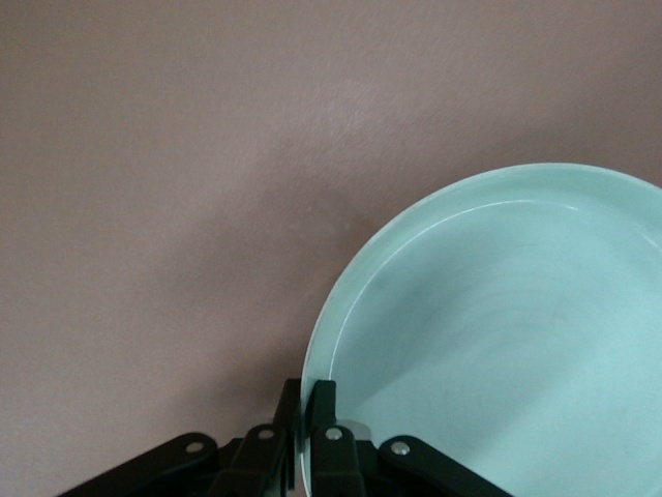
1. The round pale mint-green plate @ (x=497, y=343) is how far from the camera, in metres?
0.163 m from the camera.
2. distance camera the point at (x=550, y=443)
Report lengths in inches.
Approximately 6.5 in.
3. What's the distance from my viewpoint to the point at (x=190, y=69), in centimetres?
Roughly 15.2 cm from the viewpoint.
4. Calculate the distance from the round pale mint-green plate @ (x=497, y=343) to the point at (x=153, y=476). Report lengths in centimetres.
Straight line: 13.0 cm.
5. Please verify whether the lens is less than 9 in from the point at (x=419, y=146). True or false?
True
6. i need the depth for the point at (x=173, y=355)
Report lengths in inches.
The camera is 6.7 in from the point at (x=173, y=355).
